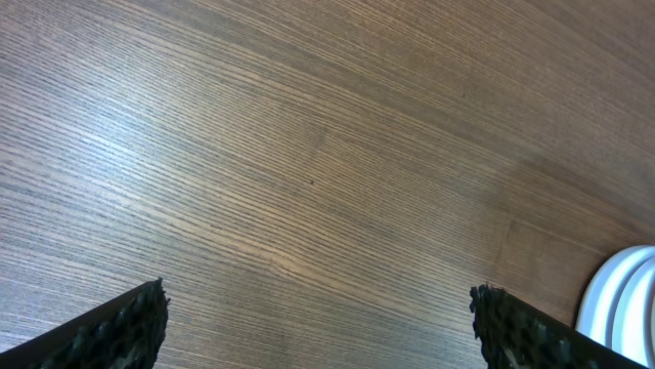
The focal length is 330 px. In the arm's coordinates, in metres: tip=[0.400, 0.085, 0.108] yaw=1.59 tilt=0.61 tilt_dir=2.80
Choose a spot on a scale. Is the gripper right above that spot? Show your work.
Scale: pixel (626, 308)
Spot straight below the gripper: (280, 258)
Error right in the picture ≈ 0.246 m
Error up in the picture ≈ -0.037 m
Picture right, in the arm's axes = (cos(yaw), sin(yaw)) = (cos(1.59), sin(1.59)) = (-0.019, 1.000)
Picture up, in the arm's axes = (-sin(yaw), cos(yaw)) = (-1.000, -0.019)
Move = error right × picture right + error up × picture up = 0.246 × (-0.019, 1.000) + (-0.037) × (-1.000, -0.019) = (0.032, 0.247) m
Target = tip + move = (0.400, 0.085) + (0.032, 0.247) = (0.432, 0.332) m
Length of the move = √(0.032² + 0.247²) = 0.249 m
Lined up (within 0.02 m)? 0.249 ≥ 0.02, so no
